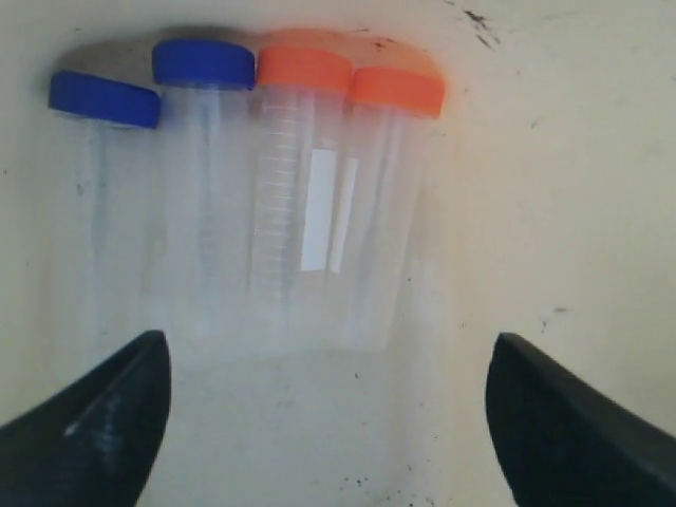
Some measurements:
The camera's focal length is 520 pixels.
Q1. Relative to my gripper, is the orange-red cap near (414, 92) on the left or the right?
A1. Right.

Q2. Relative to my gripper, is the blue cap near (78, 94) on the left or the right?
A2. Left.

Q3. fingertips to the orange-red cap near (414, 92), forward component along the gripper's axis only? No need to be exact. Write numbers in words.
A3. Nine centimetres.

